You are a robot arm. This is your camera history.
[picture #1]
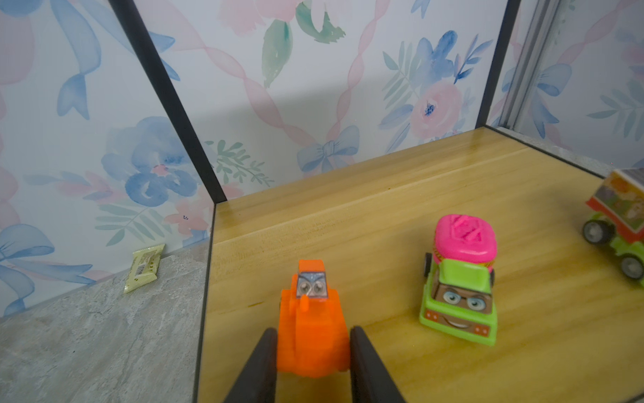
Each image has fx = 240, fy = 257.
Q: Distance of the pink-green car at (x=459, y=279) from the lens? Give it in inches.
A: 4.1 in from the camera.
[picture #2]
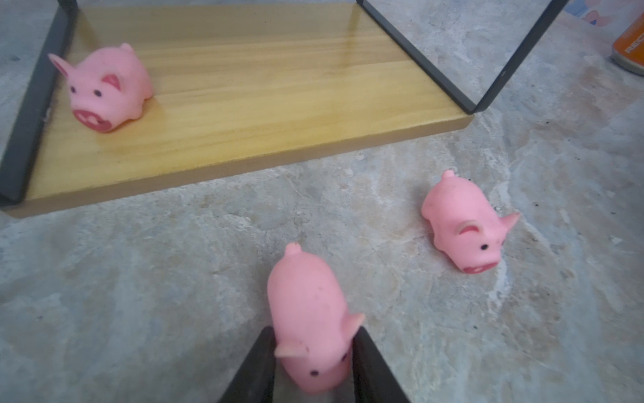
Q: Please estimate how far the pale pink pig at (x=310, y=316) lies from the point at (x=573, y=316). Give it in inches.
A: Best guess: 5.5 in.
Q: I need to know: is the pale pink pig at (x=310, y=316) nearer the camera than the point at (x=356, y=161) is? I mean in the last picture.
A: Yes.
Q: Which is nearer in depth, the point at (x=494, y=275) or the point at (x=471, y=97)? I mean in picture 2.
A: The point at (x=494, y=275), I think.
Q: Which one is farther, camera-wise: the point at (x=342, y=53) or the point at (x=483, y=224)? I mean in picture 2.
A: It would be the point at (x=342, y=53).
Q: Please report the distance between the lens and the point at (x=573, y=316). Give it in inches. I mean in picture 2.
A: Approximately 4.9 in.
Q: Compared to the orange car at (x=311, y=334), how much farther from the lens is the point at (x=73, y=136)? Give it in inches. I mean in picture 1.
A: The point at (x=73, y=136) sits 9.3 in further back.
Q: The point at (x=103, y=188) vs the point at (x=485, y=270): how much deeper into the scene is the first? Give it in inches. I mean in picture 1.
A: It's 10.1 in deeper.
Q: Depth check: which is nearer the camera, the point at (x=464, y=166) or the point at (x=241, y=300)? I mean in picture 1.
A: The point at (x=241, y=300) is nearer the lens.
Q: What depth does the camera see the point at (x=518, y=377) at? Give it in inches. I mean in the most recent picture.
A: That's 4.2 in.
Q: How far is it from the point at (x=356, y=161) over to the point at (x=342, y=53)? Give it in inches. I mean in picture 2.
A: Somewhere around 4.5 in.
